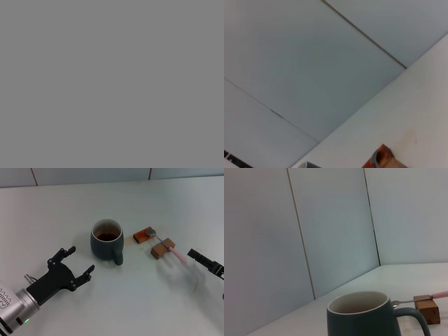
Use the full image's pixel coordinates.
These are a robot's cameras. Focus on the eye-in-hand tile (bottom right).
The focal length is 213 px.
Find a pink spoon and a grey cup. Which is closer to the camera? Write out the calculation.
Pink spoon: at (439, 295), depth ≈ 36.1 cm
Grey cup: at (364, 316), depth ≈ 21.3 cm
Comparison: 21.3 < 36.1
Closer: grey cup
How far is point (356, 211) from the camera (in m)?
0.76
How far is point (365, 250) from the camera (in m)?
0.78
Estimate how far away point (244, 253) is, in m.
0.45
